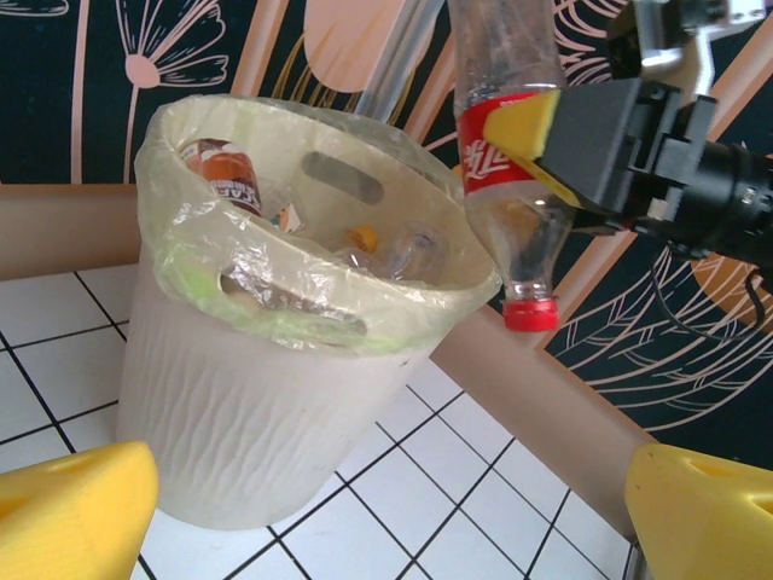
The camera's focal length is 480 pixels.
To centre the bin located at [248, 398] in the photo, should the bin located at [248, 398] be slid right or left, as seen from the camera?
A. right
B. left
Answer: A.
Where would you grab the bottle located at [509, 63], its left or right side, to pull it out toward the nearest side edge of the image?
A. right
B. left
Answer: A.
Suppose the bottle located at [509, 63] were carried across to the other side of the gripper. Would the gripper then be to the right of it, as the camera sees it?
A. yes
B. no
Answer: A.
